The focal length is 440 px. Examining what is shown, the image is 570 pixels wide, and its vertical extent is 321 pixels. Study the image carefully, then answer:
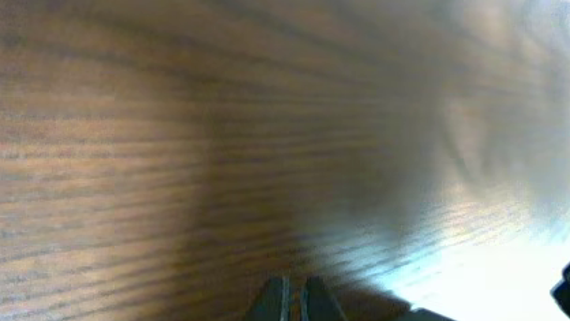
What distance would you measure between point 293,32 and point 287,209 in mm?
82

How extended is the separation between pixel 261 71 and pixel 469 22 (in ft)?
0.619

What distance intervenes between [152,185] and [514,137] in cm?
32.5

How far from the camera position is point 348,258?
246 millimetres

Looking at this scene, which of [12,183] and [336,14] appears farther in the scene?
[336,14]

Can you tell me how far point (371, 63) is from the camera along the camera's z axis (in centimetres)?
23.8

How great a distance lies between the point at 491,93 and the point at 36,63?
1.026 feet

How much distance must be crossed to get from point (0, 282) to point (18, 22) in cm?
7.8

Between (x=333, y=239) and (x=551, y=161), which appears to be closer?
(x=333, y=239)

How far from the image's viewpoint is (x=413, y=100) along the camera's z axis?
269 millimetres

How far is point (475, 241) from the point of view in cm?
34.7

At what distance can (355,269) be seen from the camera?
0.824 feet

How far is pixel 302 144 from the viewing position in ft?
0.696

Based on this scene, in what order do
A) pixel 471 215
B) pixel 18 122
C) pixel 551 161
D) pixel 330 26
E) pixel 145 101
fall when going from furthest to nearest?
pixel 551 161, pixel 471 215, pixel 330 26, pixel 145 101, pixel 18 122

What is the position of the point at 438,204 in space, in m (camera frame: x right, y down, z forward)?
(0.106, 0.030, 0.304)

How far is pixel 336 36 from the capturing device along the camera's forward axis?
0.716 ft

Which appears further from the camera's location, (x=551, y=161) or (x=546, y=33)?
(x=551, y=161)

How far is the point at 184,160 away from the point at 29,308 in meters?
0.070

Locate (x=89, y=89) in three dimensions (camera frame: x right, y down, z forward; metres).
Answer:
(-0.064, -0.023, 0.146)

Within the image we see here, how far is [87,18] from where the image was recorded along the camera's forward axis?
142 mm

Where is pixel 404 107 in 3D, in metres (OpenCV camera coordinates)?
(0.072, -0.032, 0.264)

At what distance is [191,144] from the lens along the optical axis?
0.174 metres

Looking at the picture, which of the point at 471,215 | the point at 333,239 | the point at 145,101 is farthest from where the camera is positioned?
the point at 471,215
